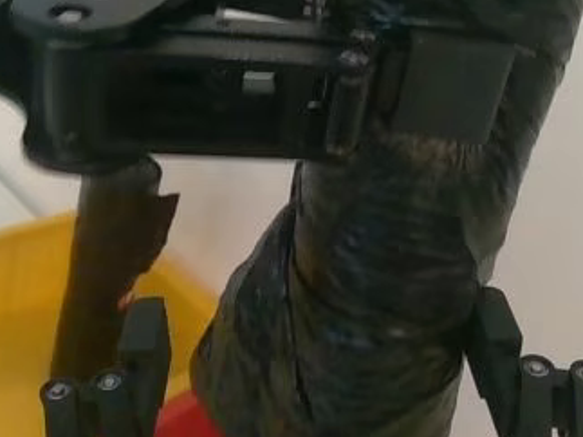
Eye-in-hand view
Along the camera's viewing axis, the spot at (558, 134) is 0.331 metres out.
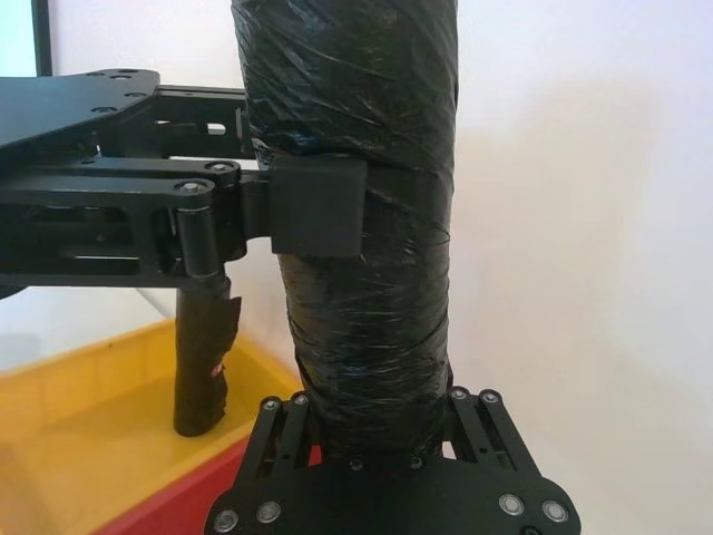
Along the camera's viewing axis, the spot at (279, 291) is 0.440 metres out.
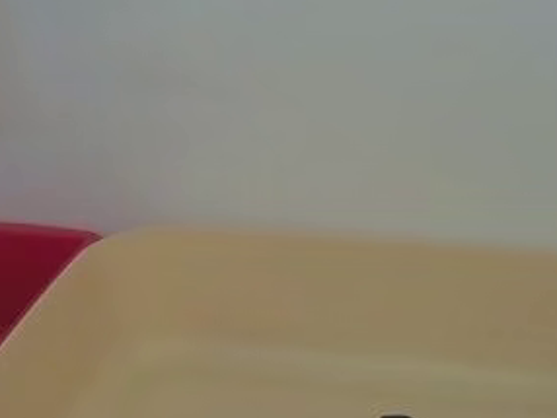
Along the camera's viewing axis, the spot at (43, 107) is 0.435 metres out.
